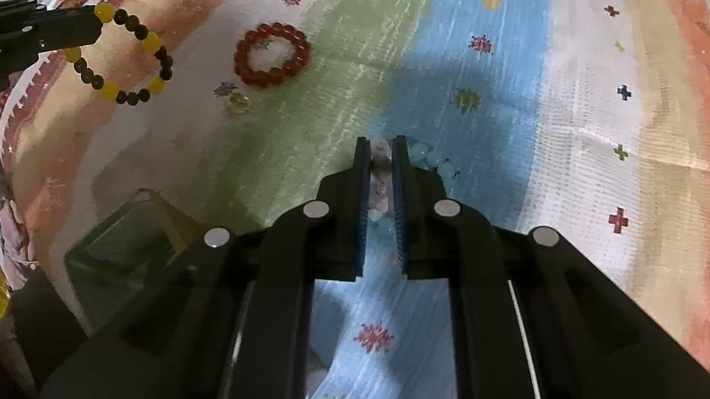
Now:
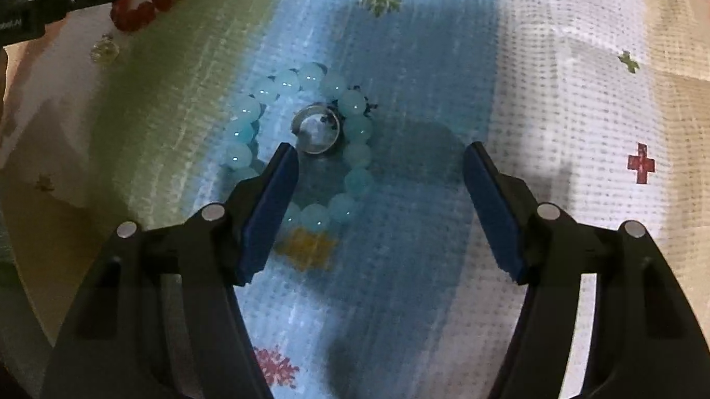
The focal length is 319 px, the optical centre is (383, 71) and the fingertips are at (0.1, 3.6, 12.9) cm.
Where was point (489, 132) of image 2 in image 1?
[526, 193]
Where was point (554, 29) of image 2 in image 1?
[572, 130]
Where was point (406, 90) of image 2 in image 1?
[479, 165]
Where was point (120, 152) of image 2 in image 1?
[256, 186]
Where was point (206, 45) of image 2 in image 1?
[339, 117]
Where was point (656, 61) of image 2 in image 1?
[642, 151]
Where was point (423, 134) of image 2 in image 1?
[487, 194]
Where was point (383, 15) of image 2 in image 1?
[466, 113]
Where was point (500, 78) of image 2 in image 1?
[535, 161]
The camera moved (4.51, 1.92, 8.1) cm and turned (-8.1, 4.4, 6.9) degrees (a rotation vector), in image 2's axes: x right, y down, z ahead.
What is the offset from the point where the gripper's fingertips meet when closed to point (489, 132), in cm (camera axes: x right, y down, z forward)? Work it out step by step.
Match in image 1: (526, 193)
Lens distortion: too large to triangulate
Depth by eye: about 12.5 cm
Right of the camera: about 4.4 cm
Down from the camera: about 2.5 cm
From the fingertips = (right, down, depth) - fingertips = (4.4, 2.5, 12.5) - (0.1, 3.6, 12.9) = (4.3, -1.1, -0.4) cm
Is that point where the fingertips would close? maybe
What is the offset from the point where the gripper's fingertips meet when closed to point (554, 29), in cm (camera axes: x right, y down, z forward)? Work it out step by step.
Match in image 1: (572, 130)
Lens distortion: too large to triangulate
Depth by eye: about 14.7 cm
Right of the camera: about 8.8 cm
Down from the camera: about -2.1 cm
From the fingertips = (right, down, depth) - fingertips = (8.8, -2.1, 14.7) - (0.1, 3.6, 12.9) = (8.7, -5.7, 1.8) cm
Is that point where the fingertips would close? no
